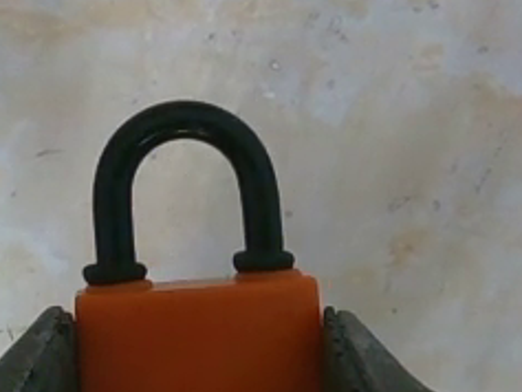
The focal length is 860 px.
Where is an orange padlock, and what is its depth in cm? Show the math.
Position in the image: (199, 375)
Edges: (75, 323), (322, 323)
Span in the image = 322 - 75 = 247 px
Real span ≈ 4.1 cm
Depth = focal length · real span / span in the image = 860 · 4.1 / 247 = 14.3 cm
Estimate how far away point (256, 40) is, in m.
0.22
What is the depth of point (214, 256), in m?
0.24
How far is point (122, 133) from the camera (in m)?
0.15
